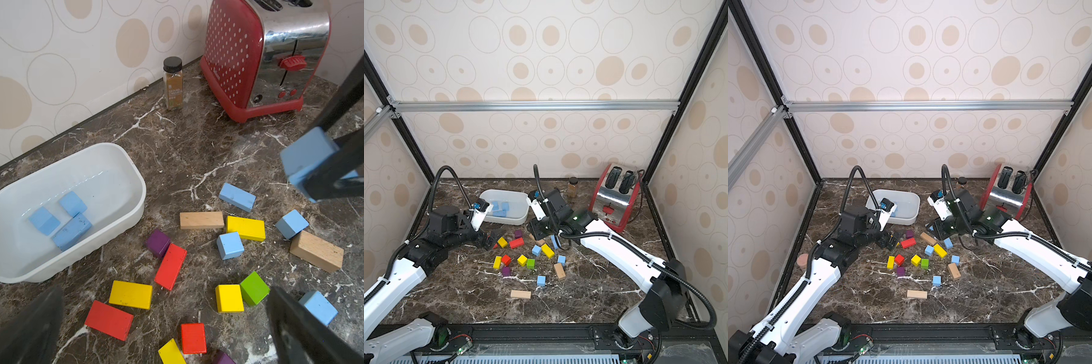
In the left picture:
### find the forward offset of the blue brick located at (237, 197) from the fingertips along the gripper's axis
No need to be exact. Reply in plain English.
Looking down the gripper's axis, the fingertips are behind the blue brick located at (237, 197) by 10 inches.

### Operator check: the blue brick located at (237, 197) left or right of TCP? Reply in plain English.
From the hand's current position, the blue brick located at (237, 197) is to the right.

